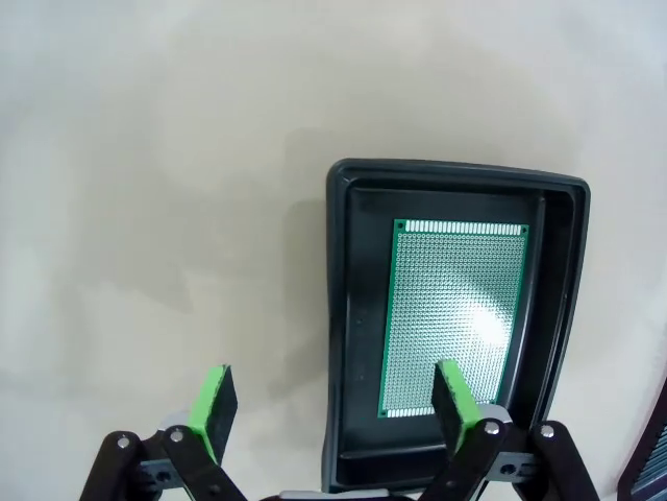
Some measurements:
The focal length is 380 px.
[request] In terms of distance to the camera, which is greater: the counter at pixel <156, 209> or the surface at <248, 392>?
A: the surface at <248, 392>
B: the counter at pixel <156, 209>
[reply] A
[request] What depth does the camera see the surface at <252, 399> at?
A: 207 mm
B: 109 mm
C: 58 mm
[reply] A
[request] What is the true 3D distance from the surface at <252, 399> to the counter at pixel <156, 209>?
A: 121 mm
B: 16 mm
C: 32 mm
D: 62 mm
[reply] A
[request] What's the z-distance of the surface at <253, 165> from the camera?
A: 178 mm
B: 118 mm
[reply] A
[request] How far does the surface at <51, 198> lie from the point of view of this shot?
A: 318 mm
B: 172 mm
[reply] B
[request] Quick one: depth of the surface at <133, 46>?
A: 78 mm
B: 158 mm
[reply] B
[request] What distance separates the surface at <418, 100> from the camera?
A: 96 mm
B: 176 mm
[reply] B
